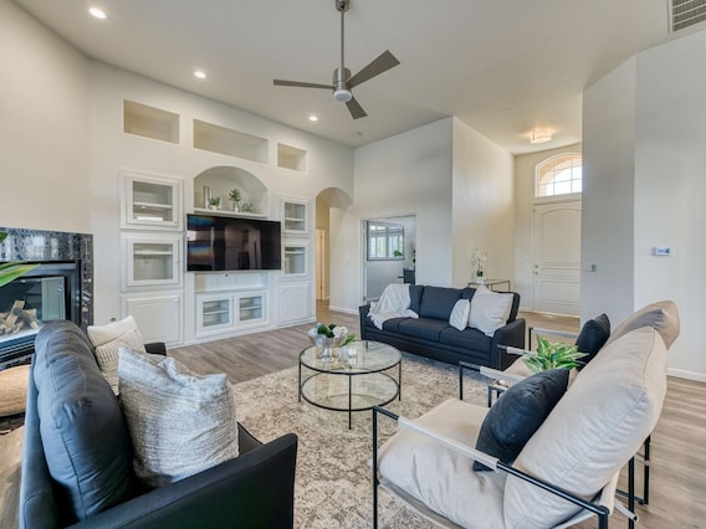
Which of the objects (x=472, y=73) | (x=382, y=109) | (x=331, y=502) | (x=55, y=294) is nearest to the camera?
(x=331, y=502)

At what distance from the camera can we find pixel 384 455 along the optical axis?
1.42 metres

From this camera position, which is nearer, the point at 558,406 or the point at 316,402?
the point at 558,406

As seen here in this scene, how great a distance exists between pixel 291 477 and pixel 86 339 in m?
1.50

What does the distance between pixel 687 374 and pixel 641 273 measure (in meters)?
1.09

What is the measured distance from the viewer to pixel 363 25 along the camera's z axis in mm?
3100

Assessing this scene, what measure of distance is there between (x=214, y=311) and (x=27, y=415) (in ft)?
12.9

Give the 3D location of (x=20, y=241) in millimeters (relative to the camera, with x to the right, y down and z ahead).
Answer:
(-2760, -191, 2766)

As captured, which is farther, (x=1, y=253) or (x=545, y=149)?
(x=545, y=149)

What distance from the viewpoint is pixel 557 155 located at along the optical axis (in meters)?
6.67

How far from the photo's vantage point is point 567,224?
6526 mm

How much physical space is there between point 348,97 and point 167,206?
3.09 meters

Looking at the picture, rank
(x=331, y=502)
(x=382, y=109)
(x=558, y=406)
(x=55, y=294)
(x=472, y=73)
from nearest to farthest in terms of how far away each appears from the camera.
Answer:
(x=558, y=406) → (x=331, y=502) → (x=55, y=294) → (x=472, y=73) → (x=382, y=109)

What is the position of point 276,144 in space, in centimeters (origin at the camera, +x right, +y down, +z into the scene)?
(-128, -202, 551)

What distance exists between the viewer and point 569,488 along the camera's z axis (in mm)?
936

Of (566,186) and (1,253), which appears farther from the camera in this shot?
(566,186)

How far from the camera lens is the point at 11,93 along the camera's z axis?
111 inches

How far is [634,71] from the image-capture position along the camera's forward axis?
3507mm

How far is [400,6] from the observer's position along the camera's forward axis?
285 cm

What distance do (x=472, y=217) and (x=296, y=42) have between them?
393 cm

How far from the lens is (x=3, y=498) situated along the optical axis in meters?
1.79

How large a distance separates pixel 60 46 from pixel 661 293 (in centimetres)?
676

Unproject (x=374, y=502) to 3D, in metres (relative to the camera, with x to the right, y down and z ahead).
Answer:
(0.10, 1.04, 1.42)
